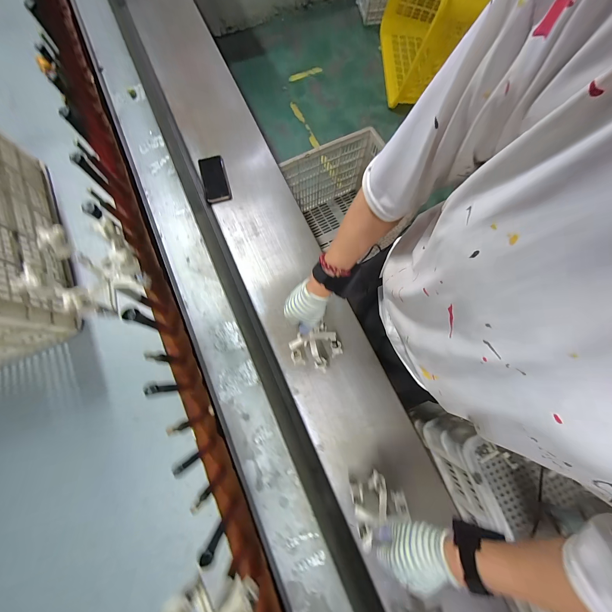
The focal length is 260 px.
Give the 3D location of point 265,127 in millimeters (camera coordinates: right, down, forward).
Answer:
(-232, -1016, 1477)

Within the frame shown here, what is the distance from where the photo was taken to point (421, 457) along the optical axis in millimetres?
621

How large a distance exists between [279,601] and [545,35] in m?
0.69

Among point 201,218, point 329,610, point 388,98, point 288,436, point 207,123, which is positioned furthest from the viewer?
point 388,98

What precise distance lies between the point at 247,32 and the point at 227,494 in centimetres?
245.5

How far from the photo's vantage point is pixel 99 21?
2.325ft

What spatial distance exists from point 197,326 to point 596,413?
1.822ft

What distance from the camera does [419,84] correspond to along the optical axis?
4.850ft

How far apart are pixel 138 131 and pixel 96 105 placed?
0.10m

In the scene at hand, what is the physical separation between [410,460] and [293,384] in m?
0.33

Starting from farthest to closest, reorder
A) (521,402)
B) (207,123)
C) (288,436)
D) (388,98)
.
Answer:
(388,98) → (207,123) → (288,436) → (521,402)

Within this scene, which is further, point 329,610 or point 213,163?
point 213,163

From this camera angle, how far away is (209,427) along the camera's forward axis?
471 mm

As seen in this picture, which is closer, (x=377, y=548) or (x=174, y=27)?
(x=377, y=548)

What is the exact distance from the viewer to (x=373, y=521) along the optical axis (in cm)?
52.1

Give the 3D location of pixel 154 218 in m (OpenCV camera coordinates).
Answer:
(-0.349, -0.201, 0.597)

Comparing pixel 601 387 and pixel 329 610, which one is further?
pixel 329 610

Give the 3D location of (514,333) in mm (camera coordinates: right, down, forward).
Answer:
(155, 21, 192)

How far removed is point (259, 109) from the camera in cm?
143.7

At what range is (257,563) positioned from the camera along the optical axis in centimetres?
41.5

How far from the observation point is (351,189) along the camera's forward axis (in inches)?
58.61

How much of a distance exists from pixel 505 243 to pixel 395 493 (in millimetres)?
610

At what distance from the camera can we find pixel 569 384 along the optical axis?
0.17m
